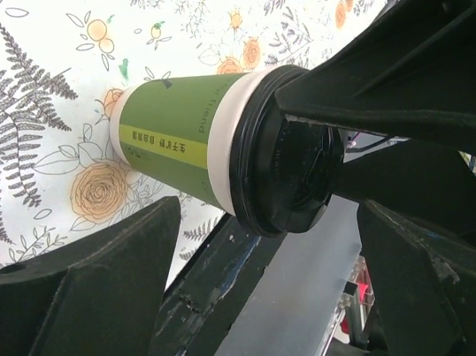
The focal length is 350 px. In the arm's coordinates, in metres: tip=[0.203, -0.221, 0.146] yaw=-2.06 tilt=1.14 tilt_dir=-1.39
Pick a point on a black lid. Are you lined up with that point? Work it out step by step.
Black lid: at (285, 162)
Where the gripper would land if it went straight down: (242, 199)
Offset right in the image ≈ 0.017 m
Offset up in the image ≈ 0.015 m
Image right, in the arm's axes = (cos(yaw), sin(yaw)) = (cos(-2.06), sin(-2.06)) = (-0.470, -0.883)
Image up, in the arm's axes = (-sin(yaw), cos(yaw)) = (0.883, -0.470)
Move = offset right × image right + offset up × image up = 0.017 × (-0.470, -0.883) + 0.015 × (0.883, -0.470) = (0.005, -0.022) m
New position = tip + move = (0.203, -0.221) + (0.005, -0.022) = (0.208, -0.243) m
Length of the move = √(0.005² + (-0.022)²) = 0.023 m
Lined up (within 0.02 m)? 0.023 ≥ 0.02, so no
